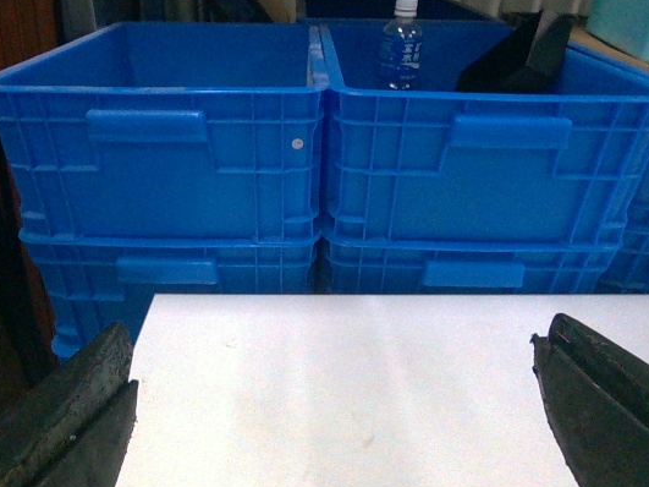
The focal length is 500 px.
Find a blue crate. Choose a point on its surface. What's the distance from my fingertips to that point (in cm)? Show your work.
Where the fingertips would meet: at (338, 341), depth ~ 10.0 cm
Blue crate: at (419, 267), depth ~ 51.5 cm
Forward = object depth - fingertip depth = 51.5 - 10.0 = 41.5 cm
Right of the fingertips ~ 12.0 cm
Down from the fingertips ~ 1.7 cm
Straight-line distance = sqrt(forward**2 + right**2 + down**2) = sqrt(41.5**2 + 12.0**2 + 1.7**2) = 43.2 cm
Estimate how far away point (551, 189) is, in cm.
47.1
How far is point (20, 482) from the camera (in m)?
0.065
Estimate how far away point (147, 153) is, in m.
0.446
